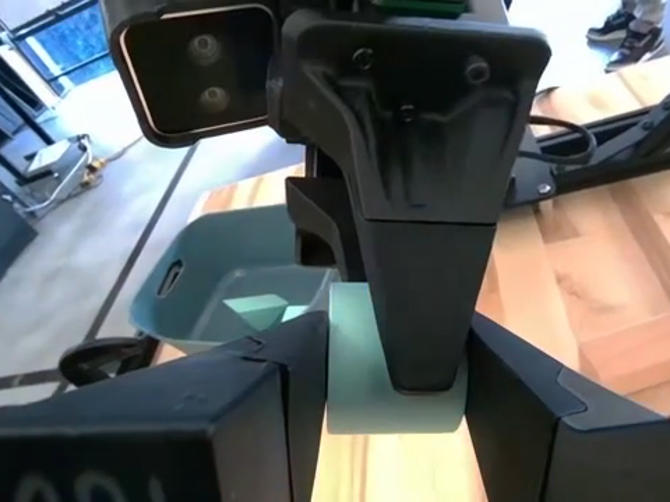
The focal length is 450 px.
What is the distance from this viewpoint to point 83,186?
337.8 centimetres

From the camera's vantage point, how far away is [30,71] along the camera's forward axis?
401.6 cm

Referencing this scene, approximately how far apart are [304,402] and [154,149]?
3.59m

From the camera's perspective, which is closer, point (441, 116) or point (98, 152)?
point (441, 116)

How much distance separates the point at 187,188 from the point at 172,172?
1.108ft

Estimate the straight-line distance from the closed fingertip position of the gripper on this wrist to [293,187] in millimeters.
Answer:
59

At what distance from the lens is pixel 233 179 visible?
255.1 cm

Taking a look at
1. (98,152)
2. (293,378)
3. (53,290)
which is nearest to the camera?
(293,378)

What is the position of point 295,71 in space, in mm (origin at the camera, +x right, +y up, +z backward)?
(-8, 38, -96)

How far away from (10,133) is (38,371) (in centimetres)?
265.3

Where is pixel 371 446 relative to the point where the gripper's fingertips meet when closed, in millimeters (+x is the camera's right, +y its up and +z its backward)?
(14, -121, -213)

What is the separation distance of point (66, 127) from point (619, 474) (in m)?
4.92

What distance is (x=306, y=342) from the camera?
8.2 centimetres

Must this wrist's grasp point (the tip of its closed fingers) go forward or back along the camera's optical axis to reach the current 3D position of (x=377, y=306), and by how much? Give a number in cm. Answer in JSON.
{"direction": "back", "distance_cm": 1.8}

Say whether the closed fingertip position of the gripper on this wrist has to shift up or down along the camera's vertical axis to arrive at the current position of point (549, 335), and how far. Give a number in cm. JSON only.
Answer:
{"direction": "down", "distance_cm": 4.2}

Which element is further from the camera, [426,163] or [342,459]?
[342,459]

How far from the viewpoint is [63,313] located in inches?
88.74

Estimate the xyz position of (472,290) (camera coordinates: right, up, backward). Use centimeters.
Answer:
(2.8, -0.8, -9.0)

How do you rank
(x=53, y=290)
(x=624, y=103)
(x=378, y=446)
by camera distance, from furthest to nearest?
(x=53, y=290) → (x=624, y=103) → (x=378, y=446)

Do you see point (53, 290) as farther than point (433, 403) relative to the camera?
Yes

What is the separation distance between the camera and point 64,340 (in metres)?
2.08

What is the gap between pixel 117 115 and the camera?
4070mm

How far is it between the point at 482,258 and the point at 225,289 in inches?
17.32

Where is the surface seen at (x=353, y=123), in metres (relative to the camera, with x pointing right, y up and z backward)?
(0.004, 0.026, -0.092)

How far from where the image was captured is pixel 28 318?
234.1 cm

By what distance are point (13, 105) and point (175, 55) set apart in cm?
456.6

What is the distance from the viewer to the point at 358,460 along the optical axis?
0.32 metres
